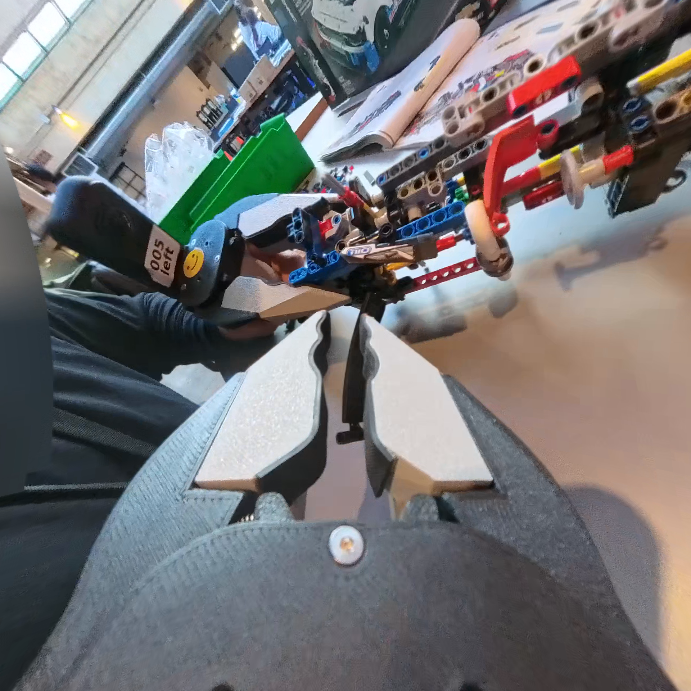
Guess how far the spot at pixel <634, 159> is from the lens. 11.1 centimetres.
Roughly how far is the spot at pixel <143, 319> from the spot at pixel <634, 159> in the actual scene? 45.4 centimetres.
How far are the spot at pixel <110, 456> and the spot at pixel <472, 360> from each other? 27.7 centimetres.
What's the depth of the spot at pixel <479, 429> in this frame? 7.6 centimetres.
Would the spot at pixel <110, 456> be farther from the viewpoint than the spot at pixel <143, 319>? No.
Say whether the spot at pixel <512, 318> is located less than 10 centimetres from the camera that shot this. No.
Tell me how far into the scene the spot at pixel <472, 360> sits, measured from the camera. 18.1 centimetres.
Tell me the distance between the spot at pixel <215, 4> and the spot at pixel <479, 429>. 759.6 centimetres.
